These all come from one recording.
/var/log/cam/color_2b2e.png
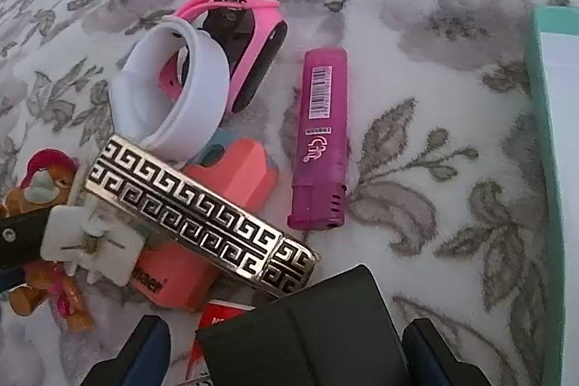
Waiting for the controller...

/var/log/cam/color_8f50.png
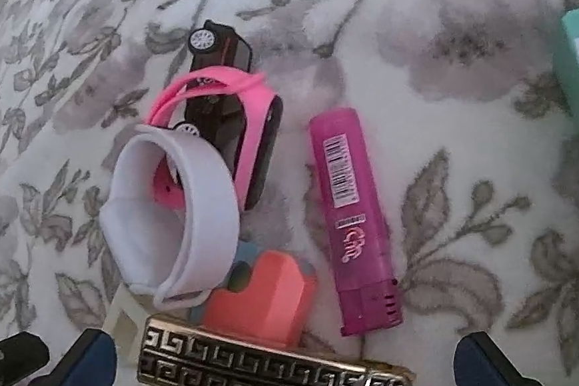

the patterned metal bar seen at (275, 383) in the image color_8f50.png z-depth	108 millimeters
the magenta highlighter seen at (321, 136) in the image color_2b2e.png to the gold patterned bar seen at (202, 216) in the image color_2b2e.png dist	55 millimeters
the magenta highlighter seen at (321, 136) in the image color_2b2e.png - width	20 millimeters
